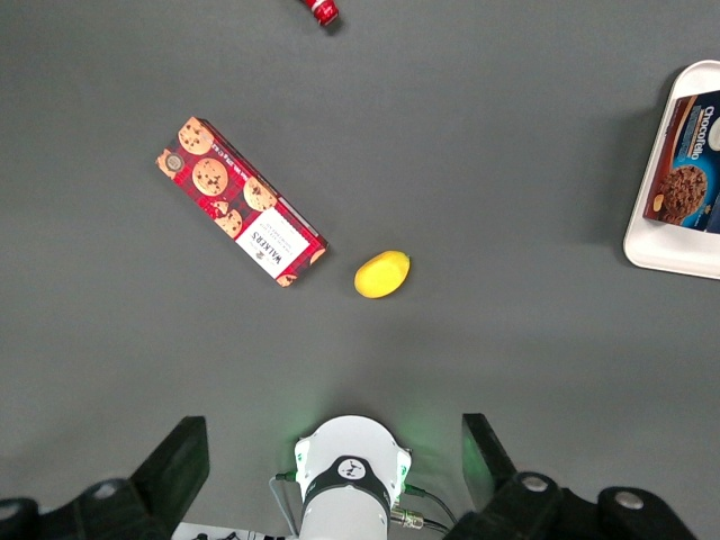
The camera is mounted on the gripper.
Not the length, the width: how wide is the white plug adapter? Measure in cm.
I can't find the white plug adapter in this picture.
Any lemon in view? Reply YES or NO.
YES.
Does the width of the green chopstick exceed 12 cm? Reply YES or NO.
I can't spot any green chopstick.
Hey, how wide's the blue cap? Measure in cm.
I can't see the blue cap here.
